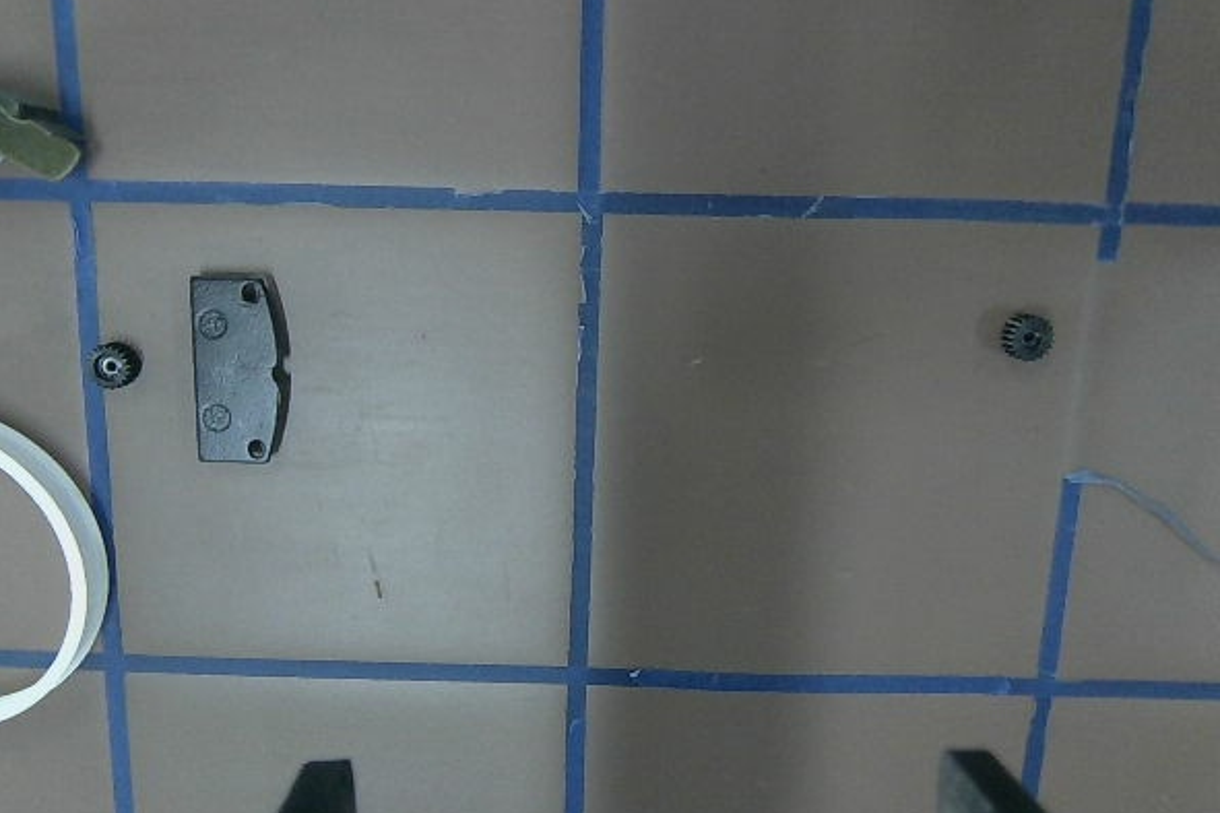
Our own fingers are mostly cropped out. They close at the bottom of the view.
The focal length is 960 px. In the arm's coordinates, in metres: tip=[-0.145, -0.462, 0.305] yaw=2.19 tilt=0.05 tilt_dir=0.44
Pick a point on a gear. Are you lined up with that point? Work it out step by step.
Gear: at (1029, 335)
Going straight down, the gripper lands at: (600, 444)
Offset right in the picture ≈ 0.204 m
Offset up in the picture ≈ 0.050 m
Picture right, in the arm's axes = (cos(yaw), sin(yaw)) = (cos(2.19), sin(2.19)) = (-0.580, 0.814)
Picture up, in the arm's axes = (-sin(yaw), cos(yaw)) = (-0.814, -0.580)
Move = offset right × picture right + offset up × picture up = 0.204 × (-0.580, 0.814) + 0.050 × (-0.814, -0.580) = (-0.159, 0.137) m
New position = tip + move = (-0.145, -0.462) + (-0.159, 0.137) = (-0.304, -0.325) m
Distance to move = √((-0.159)² + 0.137²) = 0.210 m
Lined up (within 0.02 m)? 0.210 ≥ 0.02, so no
